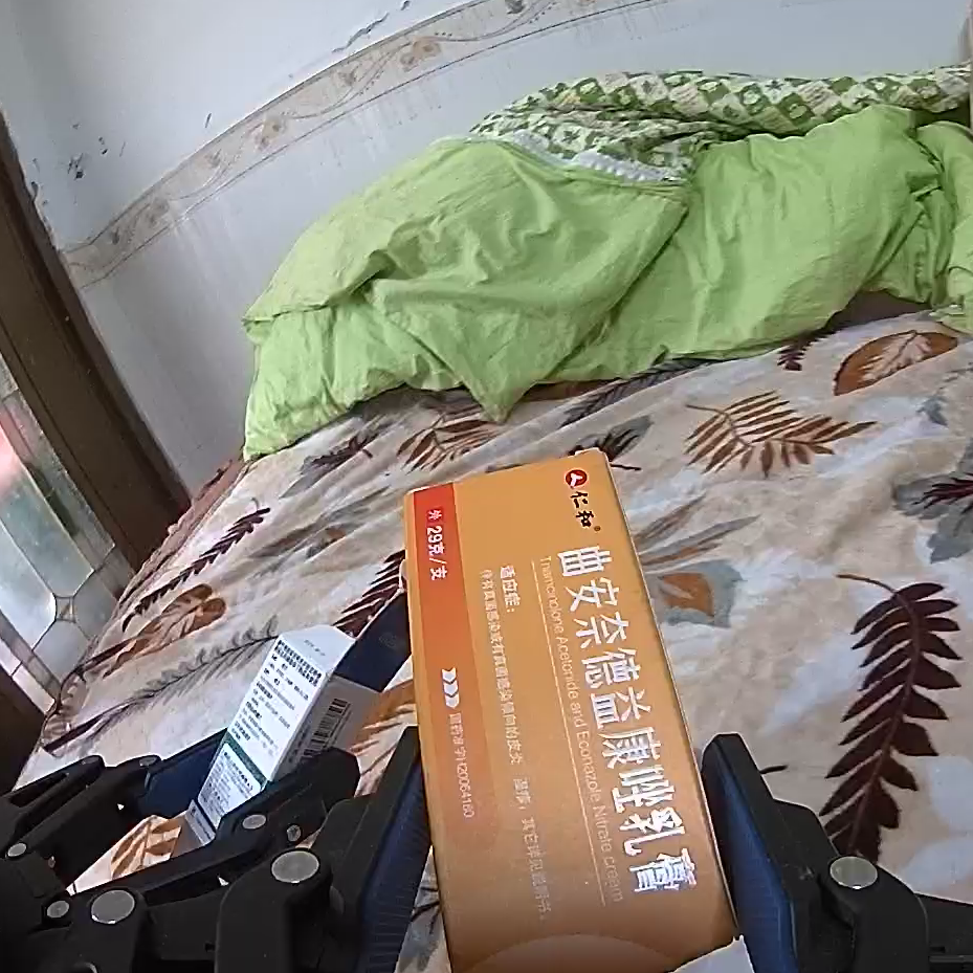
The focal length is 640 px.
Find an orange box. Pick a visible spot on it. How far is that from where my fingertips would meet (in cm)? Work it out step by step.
Where the fingertips would meet: at (574, 751), depth ≈ 12.9 cm
Orange box: at (577, 865), depth ≈ 9.3 cm
Forward = object depth - fingertip depth = 9.3 - 12.9 = -3.6 cm
Right of the fingertips ≈ 0.0 cm
Down from the fingertips ≈ 0.9 cm
Total distance = √(forward² + right² + down²) = √((-3.6)² + 0.0² + 0.9²) = 3.7 cm
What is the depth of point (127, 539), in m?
1.04
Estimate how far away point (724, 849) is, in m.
0.10
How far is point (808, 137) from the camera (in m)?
0.63
